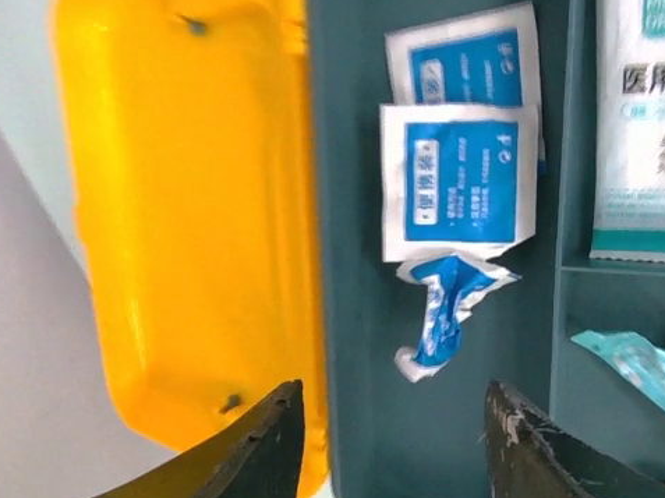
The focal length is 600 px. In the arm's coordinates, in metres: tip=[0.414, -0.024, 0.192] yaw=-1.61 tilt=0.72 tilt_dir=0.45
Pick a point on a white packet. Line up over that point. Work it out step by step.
White packet: pixel (457, 148)
Going straight down, the gripper lands at: (463, 332)
Offset right in the image ≈ -0.003 m
Offset up in the image ≈ 0.060 m
Image right, in the arm's axes = (cos(yaw), sin(yaw)) = (cos(-1.61), sin(-1.61)) = (-0.039, -0.999)
Image up, in the arm's axes = (-sin(yaw), cos(yaw)) = (0.999, -0.039)
Move = offset right × image right + offset up × image up = -0.003 × (-0.039, -0.999) + 0.060 × (0.999, -0.039) = (0.060, 0.001) m
New position = tip + move = (0.414, -0.024) + (0.060, 0.001) = (0.474, -0.023) m
Length of the move = √(0.060² + 0.001²) = 0.060 m
Lined up to begin with (within 0.02 m)? 0.060 ≥ 0.02, so no
